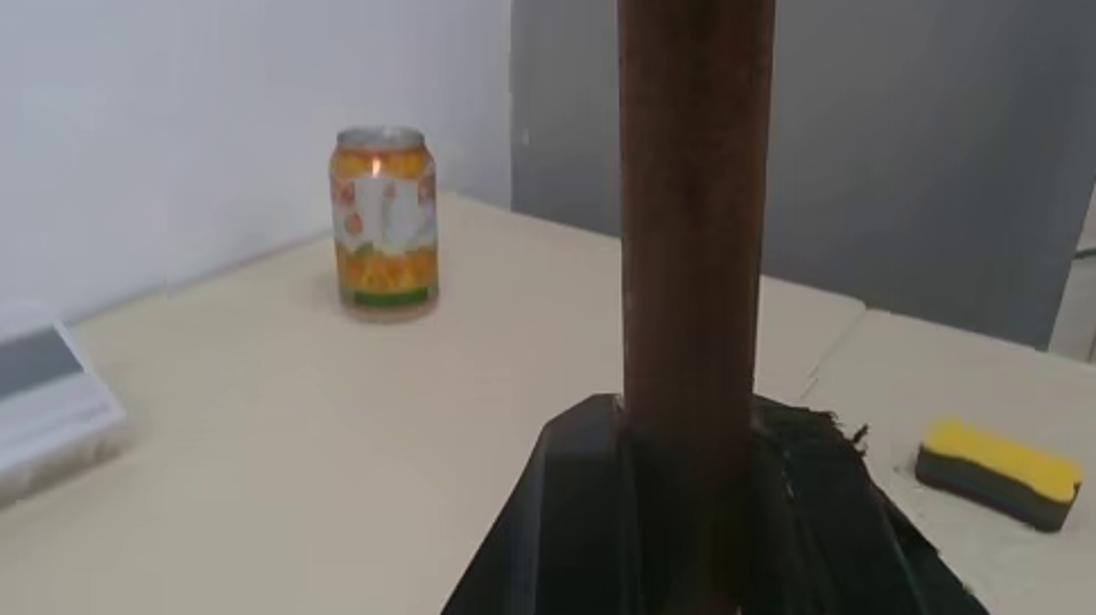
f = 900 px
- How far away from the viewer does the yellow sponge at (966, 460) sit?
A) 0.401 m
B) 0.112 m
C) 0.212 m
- A)
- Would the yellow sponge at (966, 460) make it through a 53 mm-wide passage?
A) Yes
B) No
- A)
